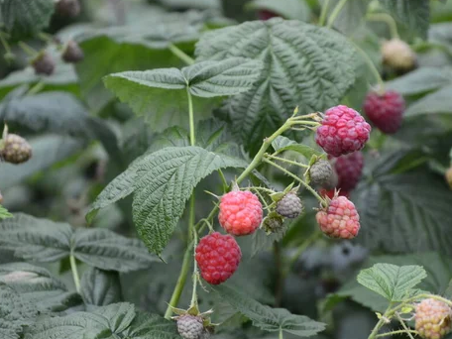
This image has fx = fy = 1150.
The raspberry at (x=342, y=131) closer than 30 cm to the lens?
No
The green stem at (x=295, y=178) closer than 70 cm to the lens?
Yes
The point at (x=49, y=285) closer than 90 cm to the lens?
Yes
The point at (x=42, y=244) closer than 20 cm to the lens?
No
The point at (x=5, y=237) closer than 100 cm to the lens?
Yes
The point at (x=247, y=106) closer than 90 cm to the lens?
Yes
